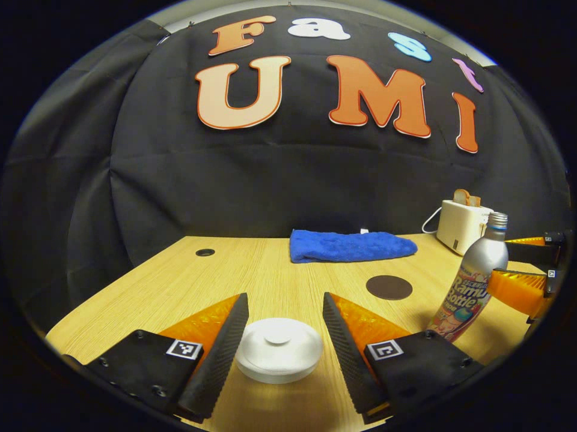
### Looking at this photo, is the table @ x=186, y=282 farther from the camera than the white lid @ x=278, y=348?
yes

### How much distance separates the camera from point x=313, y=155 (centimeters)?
It's about 53.3 centimeters away.

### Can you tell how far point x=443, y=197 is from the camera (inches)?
21.2 inches or so.

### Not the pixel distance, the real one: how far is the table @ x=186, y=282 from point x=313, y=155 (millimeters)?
Looks like 499 millimeters.

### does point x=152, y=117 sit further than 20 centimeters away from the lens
yes

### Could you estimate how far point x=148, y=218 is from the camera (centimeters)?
Maybe 55.1 centimeters.

